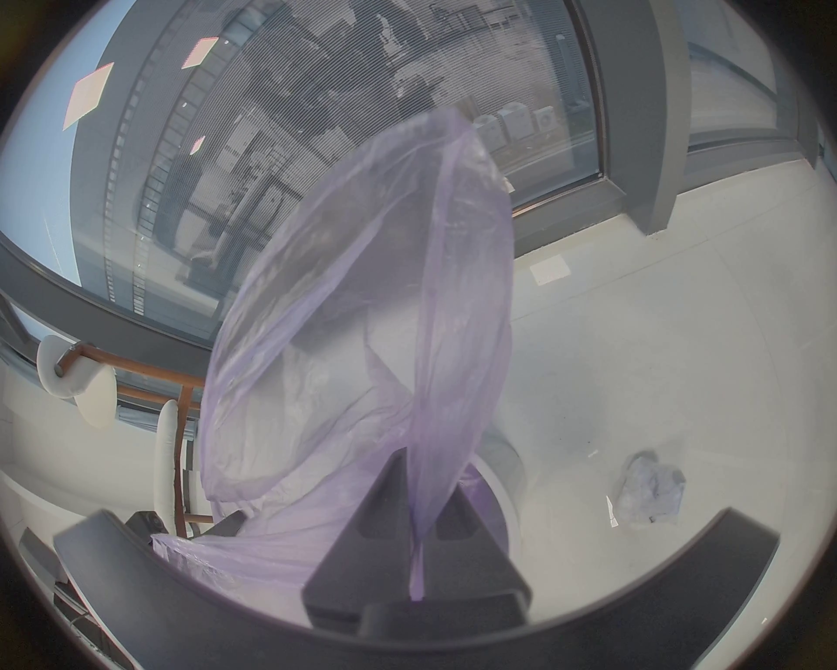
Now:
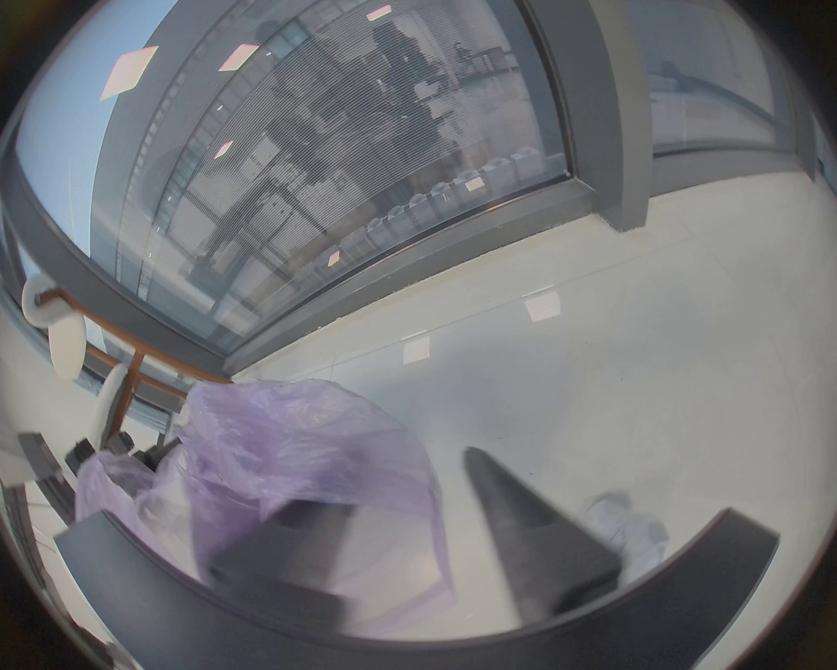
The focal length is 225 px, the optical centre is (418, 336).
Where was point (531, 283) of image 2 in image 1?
[573, 286]
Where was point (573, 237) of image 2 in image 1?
[604, 240]
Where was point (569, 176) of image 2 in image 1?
[600, 175]
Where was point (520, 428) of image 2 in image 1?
[576, 409]
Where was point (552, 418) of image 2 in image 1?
[599, 399]
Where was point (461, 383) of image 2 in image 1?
[525, 377]
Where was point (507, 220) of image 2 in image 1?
[547, 225]
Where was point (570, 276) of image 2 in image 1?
[605, 279]
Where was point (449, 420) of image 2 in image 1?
[519, 408]
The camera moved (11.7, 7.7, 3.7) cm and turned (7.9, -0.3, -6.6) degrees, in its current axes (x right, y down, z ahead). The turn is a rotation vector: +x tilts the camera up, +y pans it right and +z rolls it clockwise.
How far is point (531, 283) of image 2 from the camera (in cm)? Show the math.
Match in image 1: (573, 286)
Lens distortion: too large to triangulate
Depth by eye ~ 33.9 cm
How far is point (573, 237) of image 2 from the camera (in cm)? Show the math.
Match in image 1: (604, 240)
Lens distortion: too large to triangulate
Depth by eye ~ 33.3 cm
